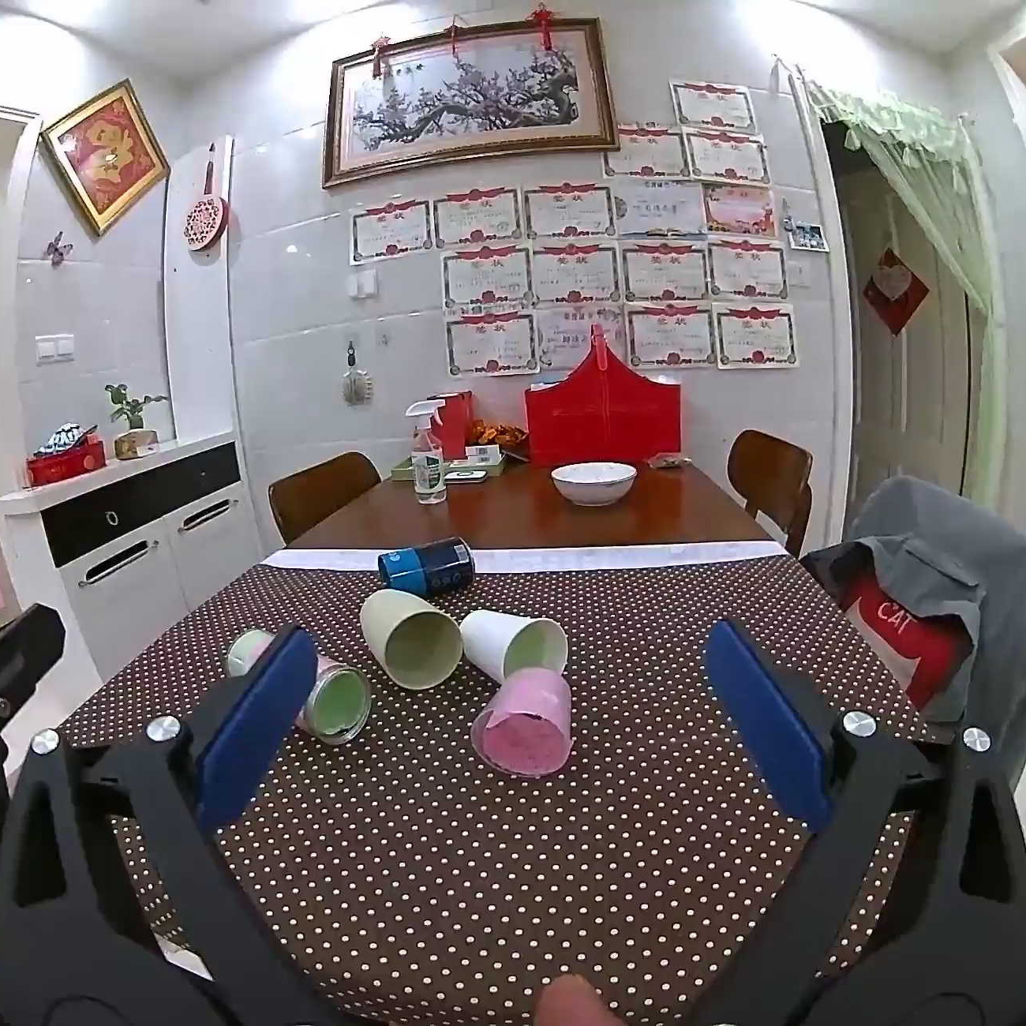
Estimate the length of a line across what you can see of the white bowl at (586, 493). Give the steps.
Actual size ≈ 14.9 cm
Opposite edges: (555, 484), (631, 484)
Apparent size = 631 - 555 = 76 px
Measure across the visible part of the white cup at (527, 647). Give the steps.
Actual size ≈ 9.6 cm
Opposite edges: (463, 647), (567, 647)
Apparent size = 567 - 463 = 104 px
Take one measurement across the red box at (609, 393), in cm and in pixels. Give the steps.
Actual size ≈ 42.1 cm
Opposite edges: (525, 397), (680, 391)
Apparent size = √((680 - 525)² + (397 - 391)²) = 155 px
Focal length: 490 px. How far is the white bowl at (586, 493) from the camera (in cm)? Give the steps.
Depth = focal length × actual size / apparent size = 490 × 14.9 / 76 = 96.1 cm
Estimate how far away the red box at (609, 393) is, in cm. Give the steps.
Depth = focal length × actual size / apparent size = 490 × 42.1 / 155 = 133.1 cm
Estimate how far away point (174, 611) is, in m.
1.23
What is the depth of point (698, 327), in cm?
136.8
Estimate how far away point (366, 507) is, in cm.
104.5
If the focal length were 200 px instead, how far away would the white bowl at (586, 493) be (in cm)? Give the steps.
Depth = focal length × actual size / apparent size = 200 × 14.9 / 76 = 39.2 cm
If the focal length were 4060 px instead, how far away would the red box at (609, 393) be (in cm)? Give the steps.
Depth = focal length × actual size / apparent size = 4060 × 42.1 / 155 = 1102.7 cm
